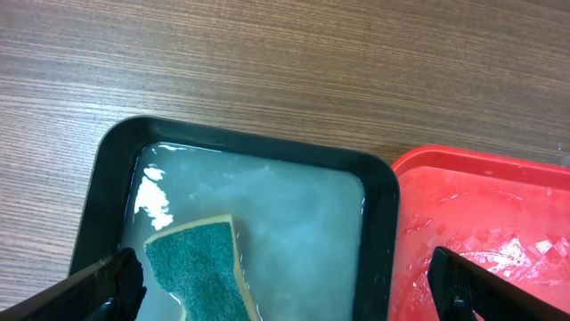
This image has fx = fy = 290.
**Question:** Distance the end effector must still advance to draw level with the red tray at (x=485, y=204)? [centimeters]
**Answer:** 12.2 cm

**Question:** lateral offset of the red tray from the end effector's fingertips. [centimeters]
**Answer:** right: 16.2 cm

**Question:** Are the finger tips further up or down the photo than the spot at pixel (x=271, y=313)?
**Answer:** up

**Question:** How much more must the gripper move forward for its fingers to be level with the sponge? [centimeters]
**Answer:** 6.3 cm

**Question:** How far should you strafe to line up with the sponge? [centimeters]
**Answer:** left: 5.7 cm

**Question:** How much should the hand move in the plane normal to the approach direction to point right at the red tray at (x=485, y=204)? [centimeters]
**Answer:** right: 16.2 cm / down: 6.1 cm

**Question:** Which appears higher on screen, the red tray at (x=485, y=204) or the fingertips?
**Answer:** the red tray at (x=485, y=204)

